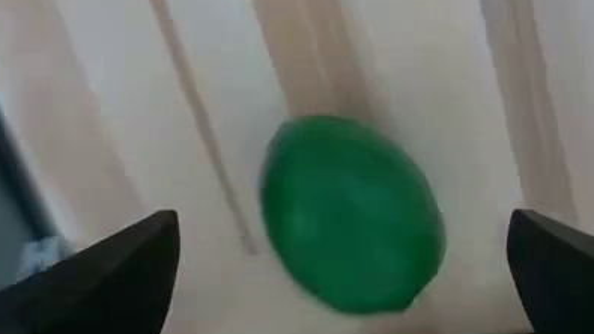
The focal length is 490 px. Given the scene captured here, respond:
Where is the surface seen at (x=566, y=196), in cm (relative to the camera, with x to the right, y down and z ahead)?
(12.3, 1.3, 22.3)

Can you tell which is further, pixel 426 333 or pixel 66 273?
pixel 426 333

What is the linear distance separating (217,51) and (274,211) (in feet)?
0.264

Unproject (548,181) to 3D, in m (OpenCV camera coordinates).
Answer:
(0.114, 0.006, 0.222)

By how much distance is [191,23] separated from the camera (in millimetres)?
217

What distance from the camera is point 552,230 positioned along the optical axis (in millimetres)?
93

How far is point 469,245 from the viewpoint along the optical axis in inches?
9.31

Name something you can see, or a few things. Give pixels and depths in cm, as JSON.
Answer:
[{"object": "green round fruit", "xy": [352, 215], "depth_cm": 18.1}]

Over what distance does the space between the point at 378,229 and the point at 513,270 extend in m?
0.080

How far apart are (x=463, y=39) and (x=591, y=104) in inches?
2.45

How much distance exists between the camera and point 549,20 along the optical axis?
0.653 feet

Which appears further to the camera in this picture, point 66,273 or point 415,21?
point 415,21

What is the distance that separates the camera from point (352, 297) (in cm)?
18.8

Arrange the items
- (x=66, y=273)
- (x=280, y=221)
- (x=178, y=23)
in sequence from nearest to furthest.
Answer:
(x=66, y=273), (x=280, y=221), (x=178, y=23)

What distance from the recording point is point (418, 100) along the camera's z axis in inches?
8.51

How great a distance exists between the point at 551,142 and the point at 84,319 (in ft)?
0.678

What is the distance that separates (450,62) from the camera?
0.209 m

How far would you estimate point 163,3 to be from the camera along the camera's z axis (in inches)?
8.47
